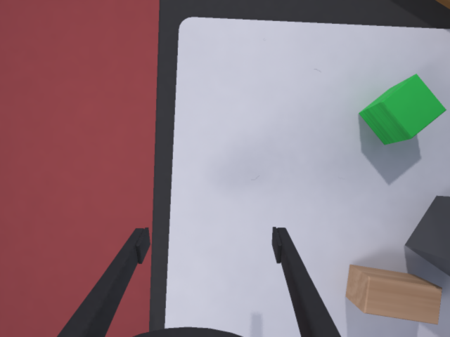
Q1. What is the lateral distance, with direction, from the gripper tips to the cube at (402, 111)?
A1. 13.6 cm right

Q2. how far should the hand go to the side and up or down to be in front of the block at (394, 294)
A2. 12.9 cm right, then 5.9 cm down

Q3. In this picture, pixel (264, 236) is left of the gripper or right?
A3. Right

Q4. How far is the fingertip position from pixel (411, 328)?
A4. ~19.6 cm

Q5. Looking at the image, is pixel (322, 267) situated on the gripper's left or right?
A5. Right

